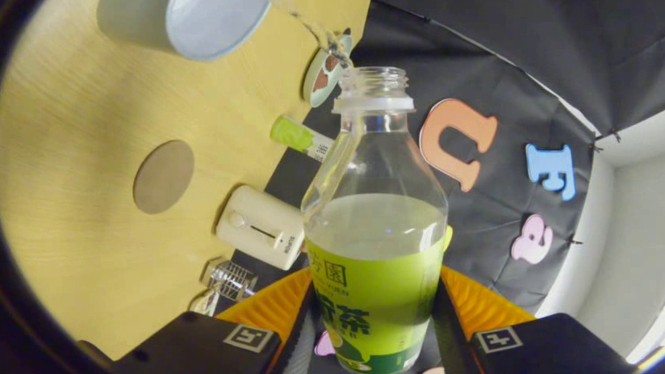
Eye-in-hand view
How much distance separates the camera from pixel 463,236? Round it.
That's 79 cm.
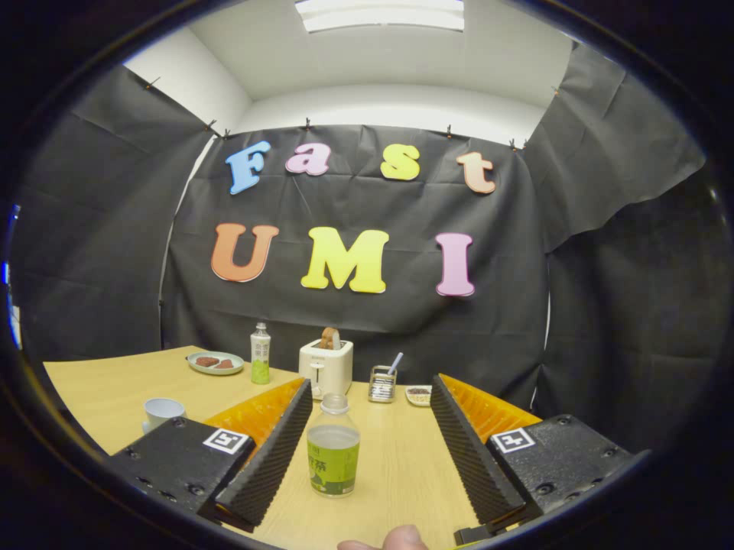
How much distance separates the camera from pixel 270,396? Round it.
That's 11 cm.
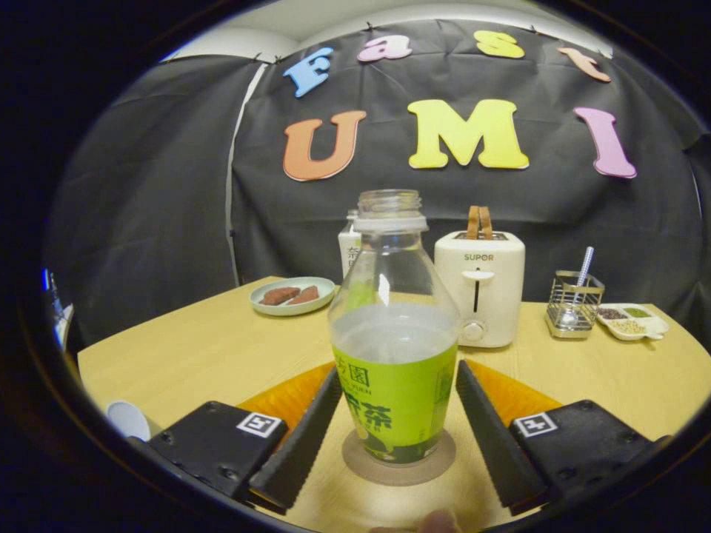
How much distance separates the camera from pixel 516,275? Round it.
That's 25 cm.
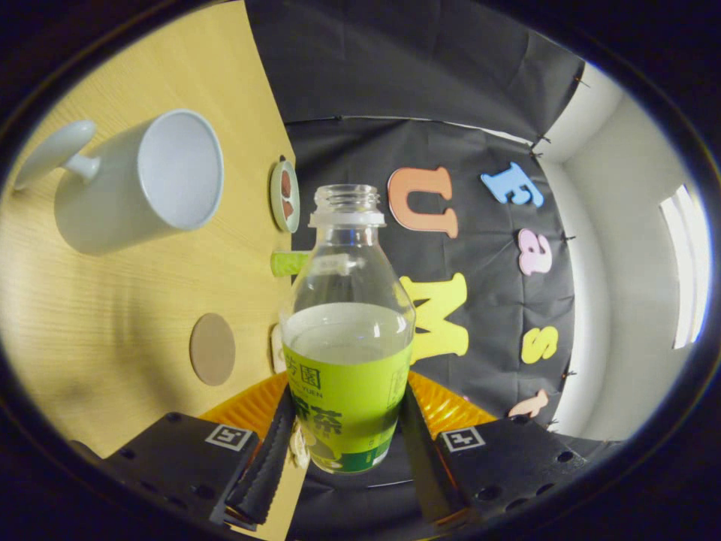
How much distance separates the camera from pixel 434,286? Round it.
That's 80 cm.
